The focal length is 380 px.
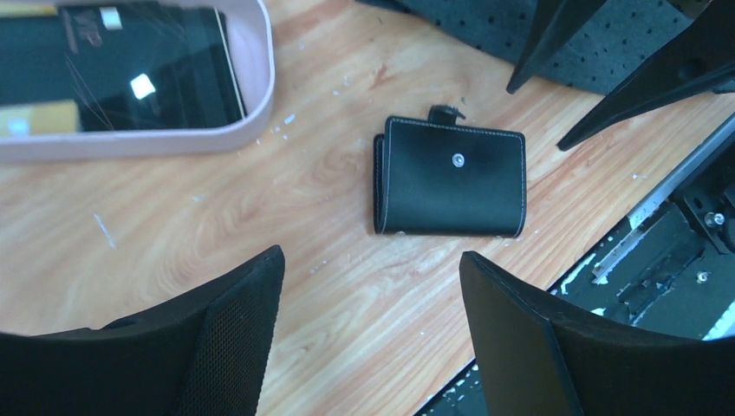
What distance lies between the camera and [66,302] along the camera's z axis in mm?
213

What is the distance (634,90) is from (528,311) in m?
0.128

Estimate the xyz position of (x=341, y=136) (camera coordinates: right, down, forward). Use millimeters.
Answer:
(-23, -53, 263)

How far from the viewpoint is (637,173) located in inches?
12.54

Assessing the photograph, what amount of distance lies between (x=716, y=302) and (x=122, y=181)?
463 mm

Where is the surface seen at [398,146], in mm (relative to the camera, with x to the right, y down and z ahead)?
(16, -43, 247)

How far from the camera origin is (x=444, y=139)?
0.256 meters

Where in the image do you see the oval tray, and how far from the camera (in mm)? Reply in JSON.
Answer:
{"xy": [260, 78], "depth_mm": 252}

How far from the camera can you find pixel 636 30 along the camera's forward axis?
1.051ft

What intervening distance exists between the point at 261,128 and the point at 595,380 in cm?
22.2

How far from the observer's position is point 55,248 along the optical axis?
215 mm

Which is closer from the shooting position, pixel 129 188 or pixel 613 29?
pixel 129 188

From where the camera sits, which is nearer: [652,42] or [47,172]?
[47,172]

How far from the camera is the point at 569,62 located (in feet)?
0.960

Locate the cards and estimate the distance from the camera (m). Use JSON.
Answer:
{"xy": [130, 78], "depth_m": 0.218}

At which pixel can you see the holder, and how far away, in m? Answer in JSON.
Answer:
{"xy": [451, 178], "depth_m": 0.253}

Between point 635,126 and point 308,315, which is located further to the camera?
point 635,126

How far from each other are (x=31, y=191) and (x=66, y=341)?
234 mm

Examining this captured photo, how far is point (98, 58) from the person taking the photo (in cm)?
21.5

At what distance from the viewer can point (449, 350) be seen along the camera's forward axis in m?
0.260
